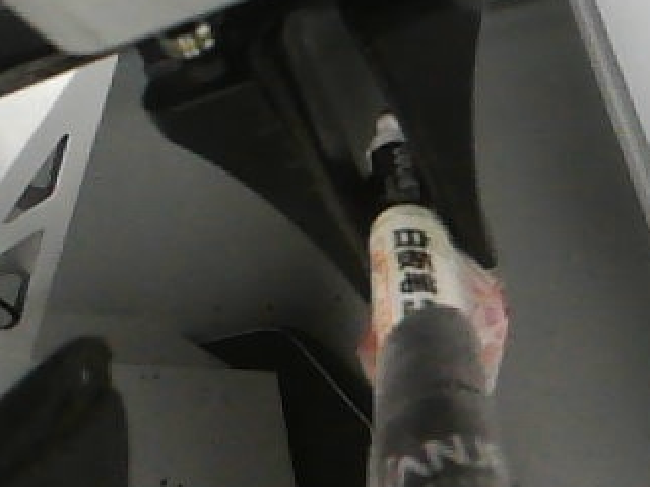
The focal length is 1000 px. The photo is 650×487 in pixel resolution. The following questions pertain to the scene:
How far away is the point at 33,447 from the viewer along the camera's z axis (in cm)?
9.3

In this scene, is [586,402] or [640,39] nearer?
[640,39]

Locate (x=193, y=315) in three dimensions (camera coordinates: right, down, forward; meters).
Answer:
(-0.160, 0.087, 1.257)

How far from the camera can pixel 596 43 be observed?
0.53 m

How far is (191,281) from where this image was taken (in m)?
1.27

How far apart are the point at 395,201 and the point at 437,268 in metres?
0.03

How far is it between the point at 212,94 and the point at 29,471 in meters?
0.09

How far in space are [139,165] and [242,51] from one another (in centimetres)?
119.8

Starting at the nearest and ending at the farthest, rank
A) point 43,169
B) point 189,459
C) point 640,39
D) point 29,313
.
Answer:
point 640,39
point 43,169
point 29,313
point 189,459

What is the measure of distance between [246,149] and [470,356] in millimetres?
58

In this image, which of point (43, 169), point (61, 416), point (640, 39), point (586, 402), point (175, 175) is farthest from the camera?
point (175, 175)

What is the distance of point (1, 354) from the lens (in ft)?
2.05

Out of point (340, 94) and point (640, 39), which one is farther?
point (640, 39)

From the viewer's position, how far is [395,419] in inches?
5.07

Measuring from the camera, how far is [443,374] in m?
0.14

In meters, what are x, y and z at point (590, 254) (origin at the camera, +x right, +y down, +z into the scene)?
(0.319, 0.014, 1.200)

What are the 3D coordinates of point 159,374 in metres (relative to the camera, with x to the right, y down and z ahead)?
(-0.126, 0.099, 0.795)

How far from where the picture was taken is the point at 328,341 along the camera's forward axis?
1209mm

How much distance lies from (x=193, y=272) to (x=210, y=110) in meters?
1.11

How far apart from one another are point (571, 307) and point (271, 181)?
104.6 cm

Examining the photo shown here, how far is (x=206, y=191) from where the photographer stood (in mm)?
1312

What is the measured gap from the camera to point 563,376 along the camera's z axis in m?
1.16

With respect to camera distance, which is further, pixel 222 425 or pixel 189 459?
pixel 222 425
